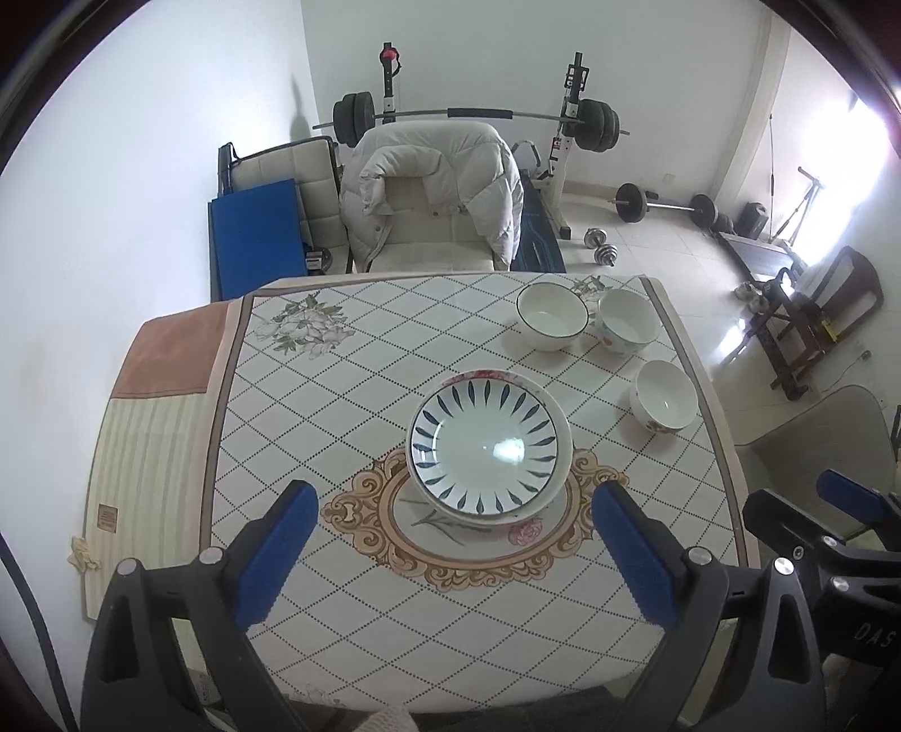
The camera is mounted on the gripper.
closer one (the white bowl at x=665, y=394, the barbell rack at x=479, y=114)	white bowl
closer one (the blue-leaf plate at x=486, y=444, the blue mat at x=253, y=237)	blue-leaf plate
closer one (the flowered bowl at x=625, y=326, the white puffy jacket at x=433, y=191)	flowered bowl
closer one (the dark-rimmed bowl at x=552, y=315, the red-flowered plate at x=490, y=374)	red-flowered plate
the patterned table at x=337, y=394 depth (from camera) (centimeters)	48.7
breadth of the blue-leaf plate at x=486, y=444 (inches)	7.8
